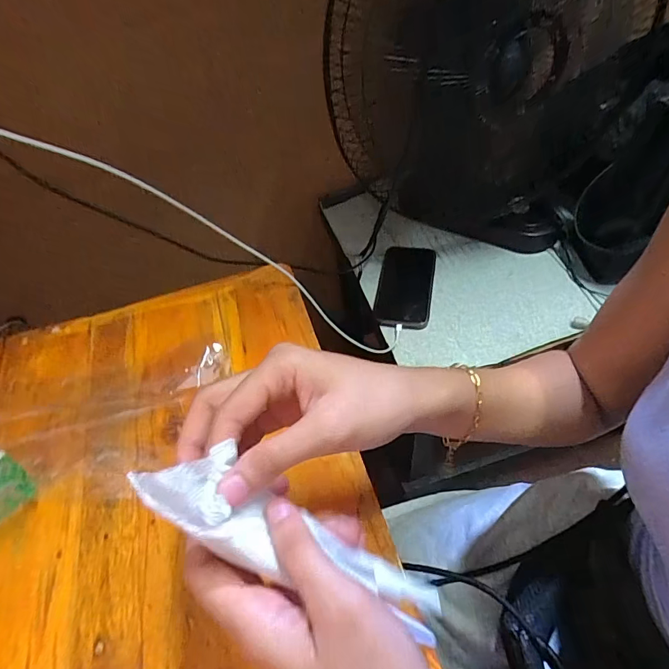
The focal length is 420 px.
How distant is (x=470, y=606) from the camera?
16.80 inches

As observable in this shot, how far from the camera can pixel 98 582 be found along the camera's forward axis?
299 mm

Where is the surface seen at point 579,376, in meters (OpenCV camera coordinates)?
(0.190, 0.033, 0.322)

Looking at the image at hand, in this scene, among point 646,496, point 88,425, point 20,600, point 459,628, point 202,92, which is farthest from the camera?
point 202,92

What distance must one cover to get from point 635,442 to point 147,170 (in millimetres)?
824

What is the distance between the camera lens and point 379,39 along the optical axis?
1.314 feet

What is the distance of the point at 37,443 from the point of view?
360 millimetres

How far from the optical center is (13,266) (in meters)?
0.771

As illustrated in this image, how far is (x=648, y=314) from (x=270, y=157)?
615 mm

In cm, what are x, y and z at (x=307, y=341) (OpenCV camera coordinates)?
(-2.6, 0.7, 41.5)

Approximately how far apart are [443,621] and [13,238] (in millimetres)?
857

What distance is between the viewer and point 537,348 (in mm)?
523

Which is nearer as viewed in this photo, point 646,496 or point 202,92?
point 646,496

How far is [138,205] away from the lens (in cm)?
36.2

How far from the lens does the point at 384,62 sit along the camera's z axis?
40.5 centimetres

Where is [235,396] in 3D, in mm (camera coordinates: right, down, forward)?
(-48, 30, 207)

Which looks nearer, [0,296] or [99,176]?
[99,176]

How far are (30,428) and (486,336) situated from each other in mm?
505

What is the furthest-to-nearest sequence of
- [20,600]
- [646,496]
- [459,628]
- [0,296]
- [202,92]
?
[0,296]
[202,92]
[459,628]
[20,600]
[646,496]

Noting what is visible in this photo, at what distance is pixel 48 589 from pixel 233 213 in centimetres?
71.0

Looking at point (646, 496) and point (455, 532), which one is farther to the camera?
point (455, 532)

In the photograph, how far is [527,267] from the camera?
2.045 feet

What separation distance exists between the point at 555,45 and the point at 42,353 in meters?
0.595
